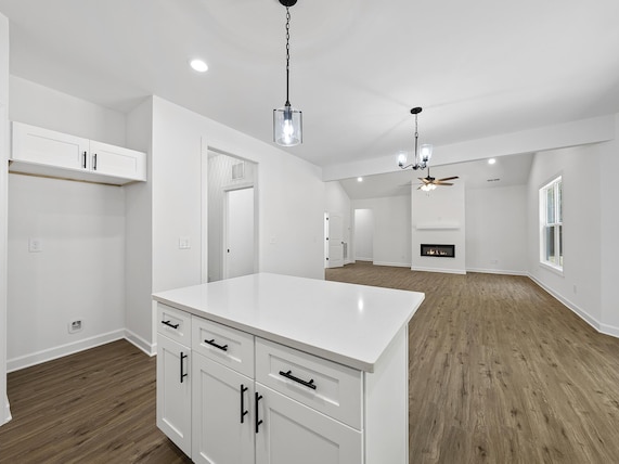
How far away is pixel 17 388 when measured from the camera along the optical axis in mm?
1981

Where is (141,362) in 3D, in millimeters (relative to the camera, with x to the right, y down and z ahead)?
(-1598, 1240, 2411)

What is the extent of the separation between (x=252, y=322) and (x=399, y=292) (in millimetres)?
925

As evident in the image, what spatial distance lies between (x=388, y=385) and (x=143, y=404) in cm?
184

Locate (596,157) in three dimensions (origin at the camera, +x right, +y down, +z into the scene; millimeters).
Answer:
(3657, -946, 3356)

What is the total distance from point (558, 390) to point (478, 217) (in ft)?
23.2

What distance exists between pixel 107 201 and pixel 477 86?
4.11 m

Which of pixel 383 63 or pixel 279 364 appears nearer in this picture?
pixel 279 364

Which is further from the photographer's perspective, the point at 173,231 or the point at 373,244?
the point at 373,244

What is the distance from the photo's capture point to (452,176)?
7.86 metres

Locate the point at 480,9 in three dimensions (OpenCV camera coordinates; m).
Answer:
(1.11, -1.44, 1.69)

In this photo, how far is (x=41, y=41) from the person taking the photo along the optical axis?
6.30 feet

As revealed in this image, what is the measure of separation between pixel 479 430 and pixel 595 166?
377cm

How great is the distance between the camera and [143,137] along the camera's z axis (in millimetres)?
2757

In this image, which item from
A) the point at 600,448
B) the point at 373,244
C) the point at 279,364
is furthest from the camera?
the point at 373,244

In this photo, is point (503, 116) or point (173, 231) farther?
point (503, 116)

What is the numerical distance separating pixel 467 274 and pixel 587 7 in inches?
282

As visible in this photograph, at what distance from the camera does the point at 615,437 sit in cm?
160

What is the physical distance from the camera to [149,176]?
263 cm

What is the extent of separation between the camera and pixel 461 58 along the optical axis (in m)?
2.17

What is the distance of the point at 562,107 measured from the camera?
3.07 meters

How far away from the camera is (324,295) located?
1.48 metres

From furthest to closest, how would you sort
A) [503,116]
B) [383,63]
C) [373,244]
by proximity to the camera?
[373,244]
[503,116]
[383,63]
